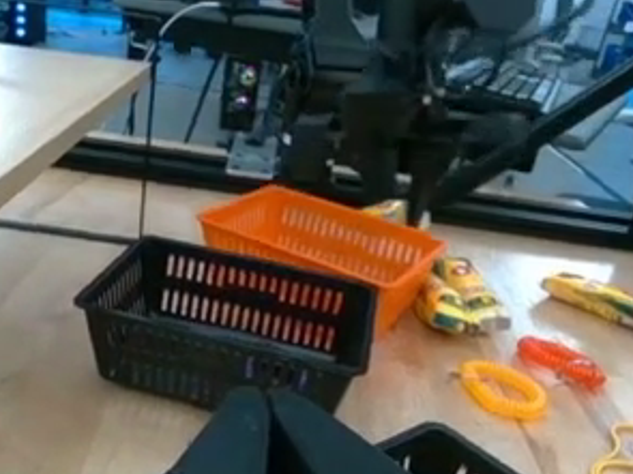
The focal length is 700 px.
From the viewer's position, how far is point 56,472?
1.012 feet

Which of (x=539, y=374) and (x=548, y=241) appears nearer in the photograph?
(x=539, y=374)

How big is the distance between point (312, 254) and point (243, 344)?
24.4cm

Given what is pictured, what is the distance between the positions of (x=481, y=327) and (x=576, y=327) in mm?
95

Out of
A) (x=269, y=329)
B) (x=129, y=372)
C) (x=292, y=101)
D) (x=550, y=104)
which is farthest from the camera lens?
(x=550, y=104)

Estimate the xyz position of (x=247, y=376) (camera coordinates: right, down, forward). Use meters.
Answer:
(-0.036, 0.072, 0.356)

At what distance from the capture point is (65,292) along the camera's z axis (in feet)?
1.55

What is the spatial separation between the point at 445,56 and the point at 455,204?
0.884 feet

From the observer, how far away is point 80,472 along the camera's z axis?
0.31 metres

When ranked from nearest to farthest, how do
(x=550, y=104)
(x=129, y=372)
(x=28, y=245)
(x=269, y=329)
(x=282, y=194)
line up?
(x=129, y=372) → (x=269, y=329) → (x=28, y=245) → (x=282, y=194) → (x=550, y=104)

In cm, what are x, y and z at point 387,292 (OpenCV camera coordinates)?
(4.3, 3.6, 45.7)

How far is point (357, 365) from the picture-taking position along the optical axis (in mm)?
353

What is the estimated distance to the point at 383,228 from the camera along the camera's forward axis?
0.56 metres

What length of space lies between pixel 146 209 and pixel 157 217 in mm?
26

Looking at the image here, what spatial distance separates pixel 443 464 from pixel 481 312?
0.24 meters

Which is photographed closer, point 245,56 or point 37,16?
point 245,56

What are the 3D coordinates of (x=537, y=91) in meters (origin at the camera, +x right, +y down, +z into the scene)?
(0.309, -0.207, 1.081)

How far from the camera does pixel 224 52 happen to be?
1139mm

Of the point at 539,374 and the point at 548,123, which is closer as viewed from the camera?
the point at 539,374

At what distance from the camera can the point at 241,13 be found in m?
1.12

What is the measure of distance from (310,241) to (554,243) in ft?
1.01

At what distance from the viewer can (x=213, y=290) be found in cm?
45.4

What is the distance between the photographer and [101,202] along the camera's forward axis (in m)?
0.65
